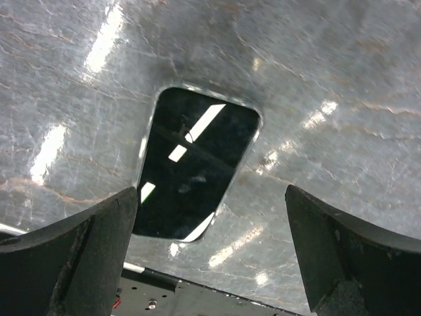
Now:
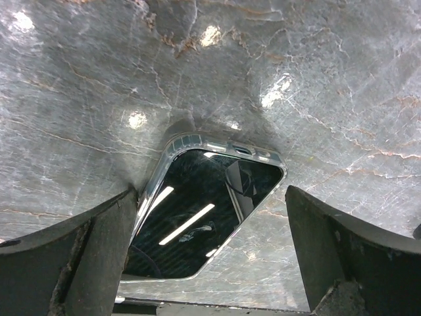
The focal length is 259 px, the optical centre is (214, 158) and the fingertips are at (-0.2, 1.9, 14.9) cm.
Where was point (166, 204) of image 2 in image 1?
[161, 146]
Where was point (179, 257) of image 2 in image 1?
[183, 213]
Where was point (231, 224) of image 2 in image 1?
[224, 176]
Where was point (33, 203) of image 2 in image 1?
[63, 145]
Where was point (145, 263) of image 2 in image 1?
[152, 215]
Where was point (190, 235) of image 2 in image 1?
[187, 185]
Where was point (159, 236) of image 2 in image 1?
[160, 183]
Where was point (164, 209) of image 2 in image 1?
[159, 151]
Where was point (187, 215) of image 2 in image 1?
[181, 161]
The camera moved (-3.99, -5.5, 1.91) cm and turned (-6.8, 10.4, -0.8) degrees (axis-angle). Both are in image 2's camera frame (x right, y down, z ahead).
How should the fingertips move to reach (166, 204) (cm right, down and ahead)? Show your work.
Match in image 1: (161, 146)
Lens distortion: small
Corrected for the turn = (161, 146) rotated by (6.8, -10.4, 0.8) degrees = (109, 112)
Shift in y = 112 − 204 = -92 px
Pixels from centre = 112 − 158 = -46 px
Depth = (focal length × move down − pixels from centre × move ahead) / shift = (259 × (-5.5) − (-46) × 1.91) / (-92) = (-1424.5 − (-87.86)) / (-92) = -1336.64 / (-92) = 14.5 cm
Right of the camera = (x − centre x) × depth / focal length = (166 − 214) × 14.5 / 259 = -2.7 cm
Down from the camera = (y − centre y) × depth / focal length = (204 − 158) × 14.5 / 259 = 2.6 cm
From the fingertips = (right, down, depth) − fingertips = (-2.7, 2.6, 14.5) − (-0.2, 1.9, 14.9) = (-2.5, 0.7, -0.4) cm
Is that point where the fingertips would close? maybe
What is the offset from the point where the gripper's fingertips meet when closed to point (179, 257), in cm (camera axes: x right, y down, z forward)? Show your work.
Match in image 1: (183, 213)
Lens distortion: small
Corrected for the turn = (183, 213) rotated by (6.8, -10.4, 0.8) degrees = (134, 182)
Shift in y = 182 − 257 = -75 px
Pixels from centre = 182 − 158 = 24 px
Depth = (focal length × move down − pixels from centre × move ahead) / shift = (259 × (-5.5) − 24 × 1.91) / (-75) = (-1424.5 − 45.84) / (-75) = -1470.34 / (-75) = 19.6 cm
Right of the camera = (x − centre x) × depth / focal length = (179 − 214) × 19.6 / 259 = -2.6 cm
Down from the camera = (y − centre y) × depth / focal length = (257 − 158) × 19.6 / 259 = 7.5 cm
From the fingertips = (right, down, depth) − fingertips = (-2.6, 7.5, 19.6) − (-0.2, 1.9, 14.9) = (-2.4, 5.6, 4.7) cm
Is that point where the fingertips would close? no
